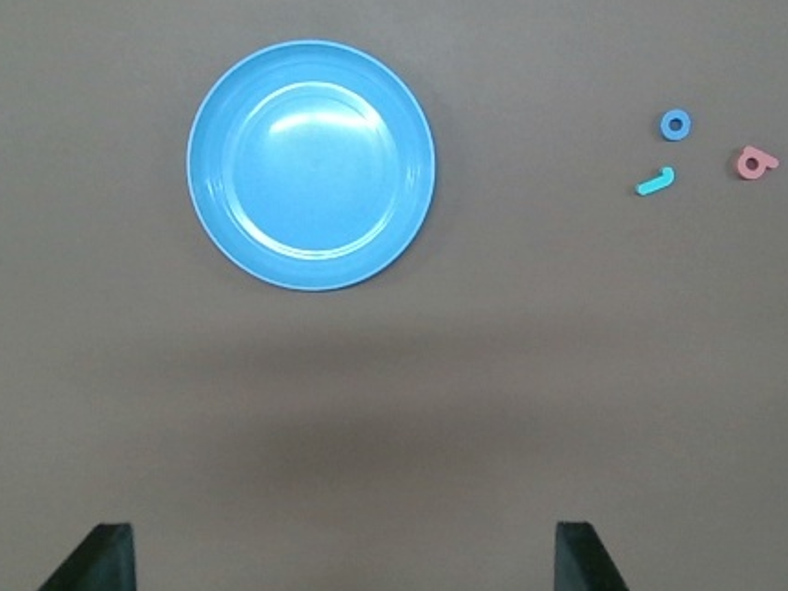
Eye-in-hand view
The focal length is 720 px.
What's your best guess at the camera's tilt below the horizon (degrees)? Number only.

80

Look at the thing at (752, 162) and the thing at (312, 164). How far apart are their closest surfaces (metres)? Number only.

0.255

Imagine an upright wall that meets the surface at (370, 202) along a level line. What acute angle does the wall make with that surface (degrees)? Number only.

88

